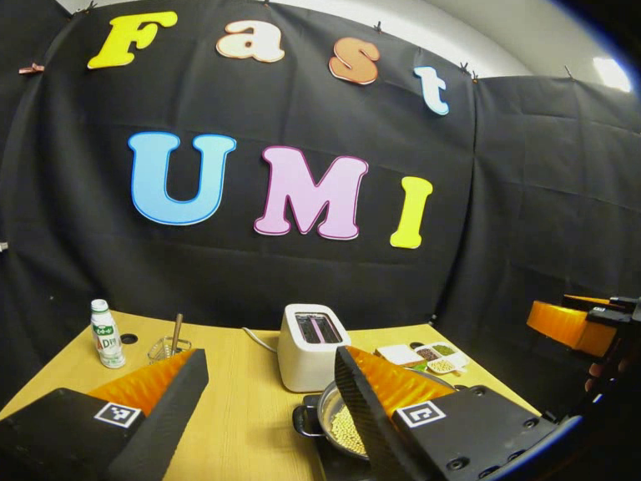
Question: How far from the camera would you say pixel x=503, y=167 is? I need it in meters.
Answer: 0.956 m

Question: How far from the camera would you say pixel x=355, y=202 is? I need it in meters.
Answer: 0.924 m

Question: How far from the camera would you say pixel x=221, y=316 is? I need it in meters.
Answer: 0.868 m

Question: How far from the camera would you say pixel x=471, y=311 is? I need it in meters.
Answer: 1.056 m

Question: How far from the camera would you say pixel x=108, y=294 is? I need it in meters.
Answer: 0.680 m

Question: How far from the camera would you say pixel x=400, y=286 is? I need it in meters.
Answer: 1.058 m

